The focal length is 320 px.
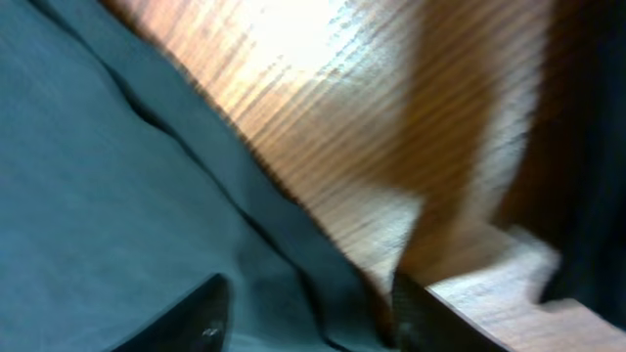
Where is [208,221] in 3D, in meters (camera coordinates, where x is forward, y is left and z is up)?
(0.100, 0.032, -0.015)

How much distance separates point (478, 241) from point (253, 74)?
7.0 centimetres

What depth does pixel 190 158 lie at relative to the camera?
0.090 meters

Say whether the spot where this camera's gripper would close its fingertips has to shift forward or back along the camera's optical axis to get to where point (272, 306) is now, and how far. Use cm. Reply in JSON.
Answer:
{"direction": "forward", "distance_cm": 1.8}

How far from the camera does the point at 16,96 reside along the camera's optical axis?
9.6 cm

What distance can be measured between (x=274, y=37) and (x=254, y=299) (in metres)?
0.088

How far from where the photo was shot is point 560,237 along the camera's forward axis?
0.244 feet

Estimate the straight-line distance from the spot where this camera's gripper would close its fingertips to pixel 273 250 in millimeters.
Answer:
17

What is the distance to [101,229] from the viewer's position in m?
0.118

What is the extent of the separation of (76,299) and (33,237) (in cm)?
3.9

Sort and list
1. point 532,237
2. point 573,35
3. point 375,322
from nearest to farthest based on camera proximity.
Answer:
1. point 573,35
2. point 532,237
3. point 375,322

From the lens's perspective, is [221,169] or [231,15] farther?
[221,169]

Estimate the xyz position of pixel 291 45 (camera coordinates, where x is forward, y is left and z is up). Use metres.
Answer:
(0.069, 0.004, 0.028)

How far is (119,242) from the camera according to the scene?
0.392 ft

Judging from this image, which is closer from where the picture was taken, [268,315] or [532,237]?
[532,237]

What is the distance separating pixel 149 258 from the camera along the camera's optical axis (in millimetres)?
119

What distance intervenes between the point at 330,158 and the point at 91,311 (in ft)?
0.498

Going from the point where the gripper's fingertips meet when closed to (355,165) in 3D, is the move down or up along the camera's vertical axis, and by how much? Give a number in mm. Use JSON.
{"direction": "up", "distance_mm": 37}

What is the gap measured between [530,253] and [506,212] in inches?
0.56

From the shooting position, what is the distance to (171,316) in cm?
6.6

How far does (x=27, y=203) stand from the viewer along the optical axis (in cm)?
12.2

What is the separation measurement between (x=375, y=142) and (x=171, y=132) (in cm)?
5.5

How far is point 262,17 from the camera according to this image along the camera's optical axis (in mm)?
67

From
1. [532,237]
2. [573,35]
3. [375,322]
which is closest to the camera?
[573,35]

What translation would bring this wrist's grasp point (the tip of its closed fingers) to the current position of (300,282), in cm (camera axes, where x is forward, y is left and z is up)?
(1.0, 0.3, 0.0)

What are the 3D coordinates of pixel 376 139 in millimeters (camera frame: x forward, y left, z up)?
(74, -15, 8)

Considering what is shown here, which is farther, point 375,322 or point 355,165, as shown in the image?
point 375,322
